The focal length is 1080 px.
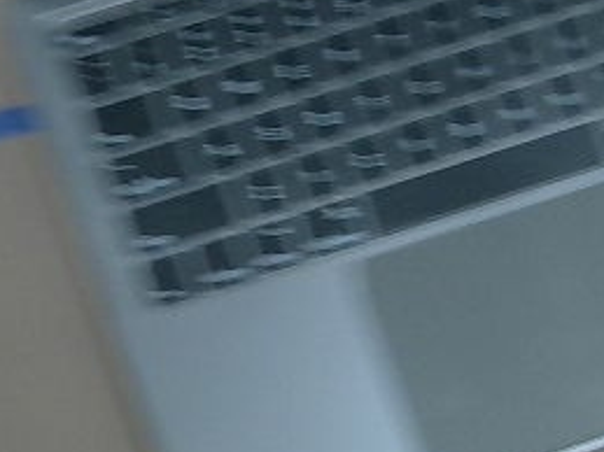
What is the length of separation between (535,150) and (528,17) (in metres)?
0.048

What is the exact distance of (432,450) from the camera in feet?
1.263

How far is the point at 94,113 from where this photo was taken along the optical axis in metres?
0.369

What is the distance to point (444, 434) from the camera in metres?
0.386

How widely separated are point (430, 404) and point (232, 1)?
0.515ft

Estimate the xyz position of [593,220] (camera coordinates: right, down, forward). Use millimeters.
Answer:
(103, -2, 404)

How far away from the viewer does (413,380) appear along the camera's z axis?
38.5 centimetres

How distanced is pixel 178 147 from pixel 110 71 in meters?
0.035

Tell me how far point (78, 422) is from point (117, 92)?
11.5cm

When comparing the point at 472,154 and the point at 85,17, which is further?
the point at 472,154

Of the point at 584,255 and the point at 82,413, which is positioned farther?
the point at 584,255

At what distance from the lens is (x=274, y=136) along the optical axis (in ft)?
1.250

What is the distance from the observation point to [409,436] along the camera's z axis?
38.4 cm

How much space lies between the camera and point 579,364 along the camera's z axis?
0.398m

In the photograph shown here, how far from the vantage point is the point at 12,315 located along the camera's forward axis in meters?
0.363

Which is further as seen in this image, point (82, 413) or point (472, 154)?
point (472, 154)

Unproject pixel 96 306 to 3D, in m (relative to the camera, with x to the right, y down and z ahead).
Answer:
(-0.071, 0.028, 0.368)

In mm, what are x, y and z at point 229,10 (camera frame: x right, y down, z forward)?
(-25, -74, 380)

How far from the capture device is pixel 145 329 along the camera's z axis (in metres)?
0.370

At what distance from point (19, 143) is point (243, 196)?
80 millimetres

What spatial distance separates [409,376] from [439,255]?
4.4cm
